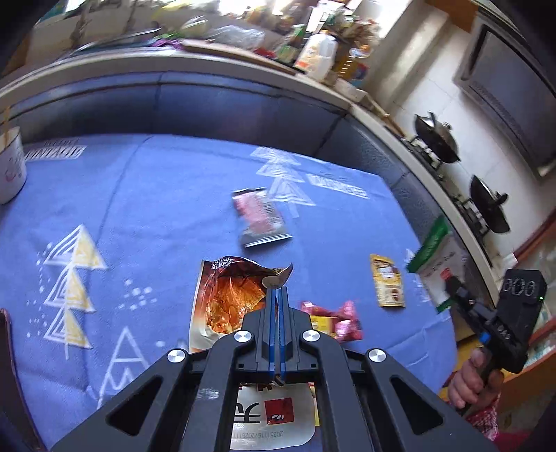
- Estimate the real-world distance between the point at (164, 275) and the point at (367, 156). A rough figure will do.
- 33 inches
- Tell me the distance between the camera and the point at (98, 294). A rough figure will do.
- 6 inches
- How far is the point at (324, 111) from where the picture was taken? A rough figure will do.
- 28 inches
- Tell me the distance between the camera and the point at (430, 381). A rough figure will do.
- 10 inches
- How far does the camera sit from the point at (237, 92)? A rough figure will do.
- 19 inches
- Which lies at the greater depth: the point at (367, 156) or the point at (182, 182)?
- The point at (367, 156)
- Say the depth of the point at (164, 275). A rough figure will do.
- 8 inches
